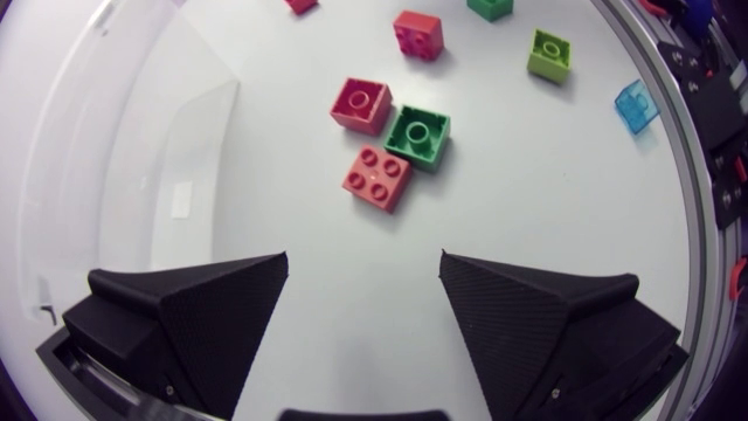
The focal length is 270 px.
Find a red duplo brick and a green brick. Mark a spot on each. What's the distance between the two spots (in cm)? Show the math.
Red duplo brick: pixel (380, 173), depth: about 16.1 cm
Green brick: pixel (418, 133), depth: about 16.0 cm
Offset in the image plane: about 3.5 cm
Depth offset = 16.1 - 16.0 = 0.1 cm
Total distance = sqrt(offset in the image plane^2 + depth offset^2) = sqrt(3.5^2 + 0.1^2) = 3.5 cm
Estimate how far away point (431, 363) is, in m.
0.135
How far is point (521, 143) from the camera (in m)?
0.150
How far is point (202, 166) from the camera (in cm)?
23.9
